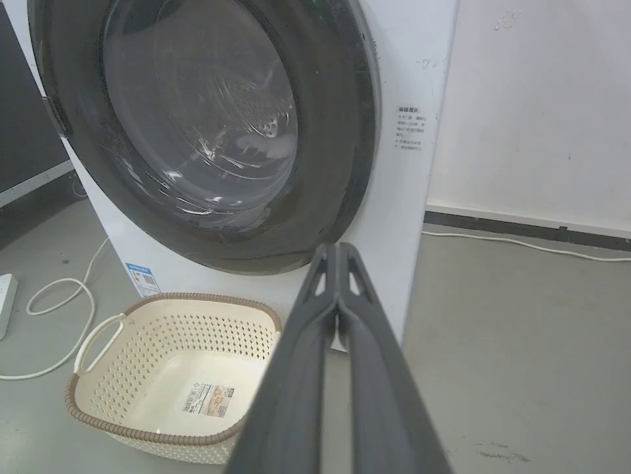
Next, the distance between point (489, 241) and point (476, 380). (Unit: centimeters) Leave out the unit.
46.8
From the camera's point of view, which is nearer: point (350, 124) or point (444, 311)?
point (350, 124)
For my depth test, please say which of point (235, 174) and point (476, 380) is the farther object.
point (476, 380)
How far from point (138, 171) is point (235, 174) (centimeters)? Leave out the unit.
15.6
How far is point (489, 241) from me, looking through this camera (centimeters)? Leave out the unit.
93.2
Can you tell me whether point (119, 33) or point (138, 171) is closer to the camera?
point (119, 33)
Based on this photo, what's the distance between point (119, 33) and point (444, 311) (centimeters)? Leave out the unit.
77.8
